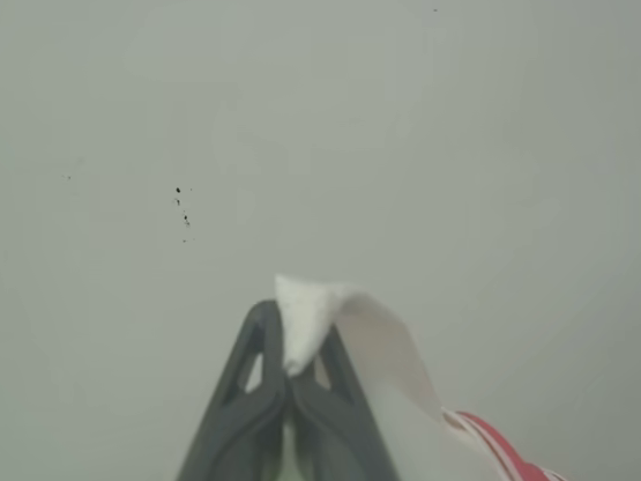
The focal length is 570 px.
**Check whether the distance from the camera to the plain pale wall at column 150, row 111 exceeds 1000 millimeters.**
No

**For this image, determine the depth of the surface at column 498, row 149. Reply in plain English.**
Its depth is about 569 millimeters.

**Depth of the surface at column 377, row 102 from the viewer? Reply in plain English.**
That's 540 millimeters.

